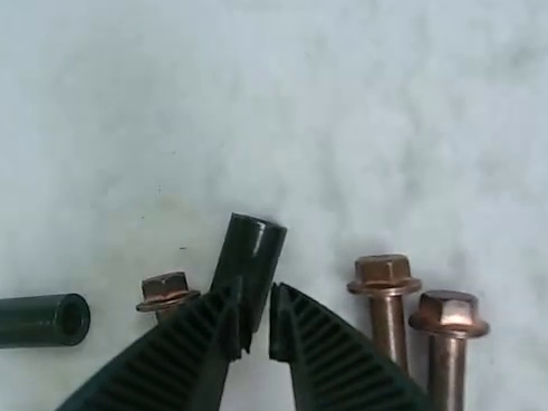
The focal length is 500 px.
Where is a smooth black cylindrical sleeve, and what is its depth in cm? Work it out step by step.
Location: (39, 321)
Edges: (32, 297), (35, 346)
Span in the image = √((35 − 32)² + (346 − 297)²) = 49 px
True span ≈ 1.7 cm
Distance = focal length × true span ÷ span in the image = 500 × 1.7 ÷ 49 = 17.3 cm
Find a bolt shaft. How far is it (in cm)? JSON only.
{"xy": [445, 351], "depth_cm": 13.4}
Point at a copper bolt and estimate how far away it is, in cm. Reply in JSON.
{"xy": [165, 290], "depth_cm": 15.7}
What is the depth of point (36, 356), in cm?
18.8
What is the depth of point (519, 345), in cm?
14.1
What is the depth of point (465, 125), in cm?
14.5
